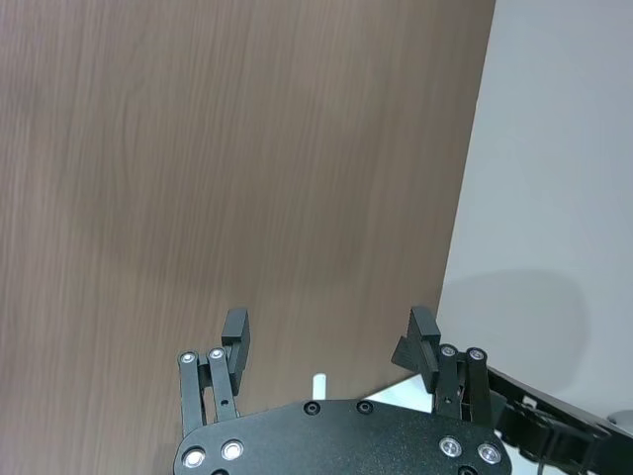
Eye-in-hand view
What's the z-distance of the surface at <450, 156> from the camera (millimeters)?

About 679 mm.

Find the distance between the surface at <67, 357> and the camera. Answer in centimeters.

29.6 cm or so.

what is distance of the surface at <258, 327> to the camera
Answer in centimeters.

Roughly 43.2 cm.

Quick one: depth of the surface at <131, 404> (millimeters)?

341 mm from the camera.

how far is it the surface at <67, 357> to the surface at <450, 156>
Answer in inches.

I get 24.4 in.

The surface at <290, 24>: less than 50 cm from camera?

Yes.

